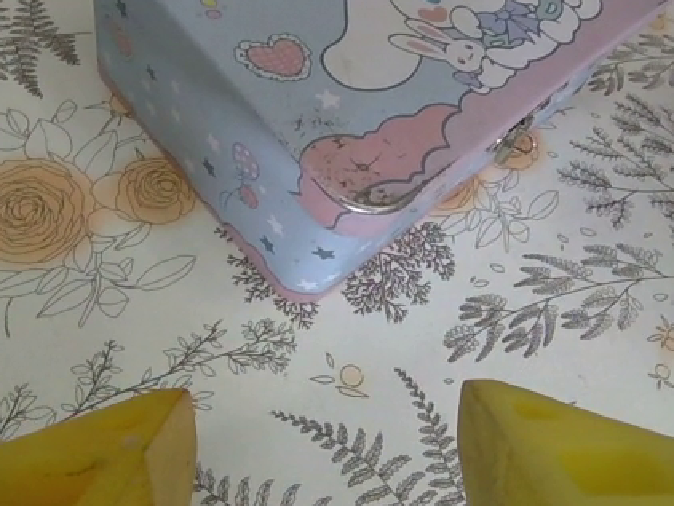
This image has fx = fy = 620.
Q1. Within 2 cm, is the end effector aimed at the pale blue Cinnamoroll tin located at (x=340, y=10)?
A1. No

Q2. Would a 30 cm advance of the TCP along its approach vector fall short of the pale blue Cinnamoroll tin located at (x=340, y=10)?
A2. No

